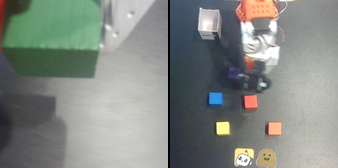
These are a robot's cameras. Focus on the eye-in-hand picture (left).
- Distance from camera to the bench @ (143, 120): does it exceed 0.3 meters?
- Nope
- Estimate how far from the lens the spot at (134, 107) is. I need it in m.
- 0.112 meters
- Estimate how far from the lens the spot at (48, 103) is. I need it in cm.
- 10.6 centimeters
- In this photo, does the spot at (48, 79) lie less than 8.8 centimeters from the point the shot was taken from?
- Nope
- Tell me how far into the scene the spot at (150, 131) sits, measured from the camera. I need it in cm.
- 11.0 centimeters
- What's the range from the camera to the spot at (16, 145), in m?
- 0.101 meters
